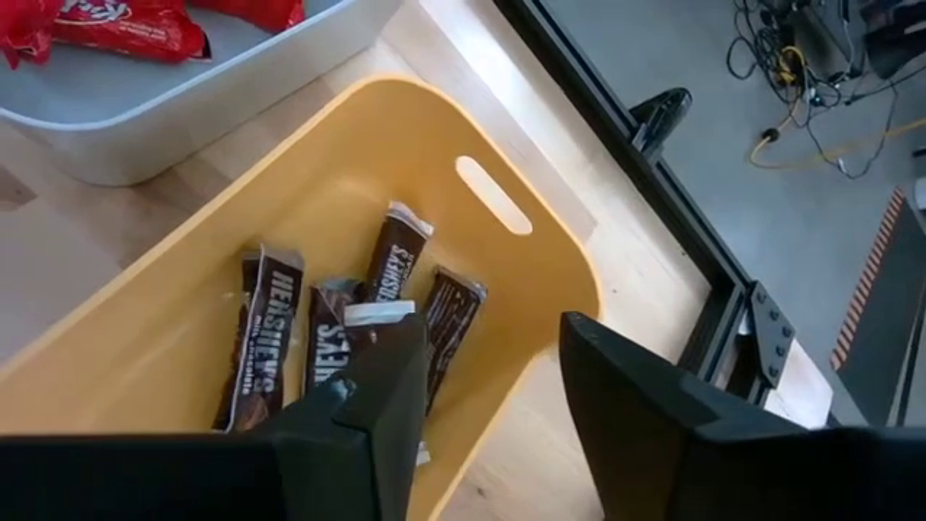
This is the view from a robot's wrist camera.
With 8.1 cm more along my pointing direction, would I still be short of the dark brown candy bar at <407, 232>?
yes

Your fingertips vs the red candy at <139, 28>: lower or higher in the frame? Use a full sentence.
The fingertips are lower in the frame.

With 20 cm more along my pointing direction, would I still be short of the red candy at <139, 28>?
no

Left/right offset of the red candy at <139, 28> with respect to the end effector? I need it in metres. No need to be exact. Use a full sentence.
The TCP must translate sideways to align with the red candy at <139, 28>, by 0.14 m to the left.

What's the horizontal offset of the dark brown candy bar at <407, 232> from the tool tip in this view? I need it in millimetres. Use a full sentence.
The TCP must translate sideways to align with the dark brown candy bar at <407, 232>, by 38 mm to the left.

